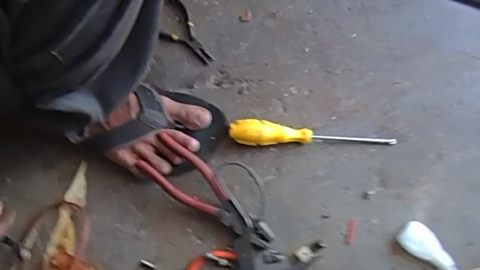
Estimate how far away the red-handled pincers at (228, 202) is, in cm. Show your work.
Edge pixels: (157, 136), (268, 248)
True size parallel to the image plane ~ 20.2 cm
Apparent size = sqrt((268 - 157)**2 + (248 - 136)**2) = 158 px
Focal length ~ 410 px
Distance from the camera = focal length * true size / apparent size = 410 * 20.2 / 158 = 52.4 cm
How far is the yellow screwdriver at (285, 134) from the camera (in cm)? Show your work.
Edge pixels: (232, 139), (396, 139)
True size parallel to the image plane ~ 21.9 cm
Apparent size = 396 - 232 = 164 px
Distance from the camera = focal length * true size / apparent size = 410 * 21.9 / 164 = 54.8 cm
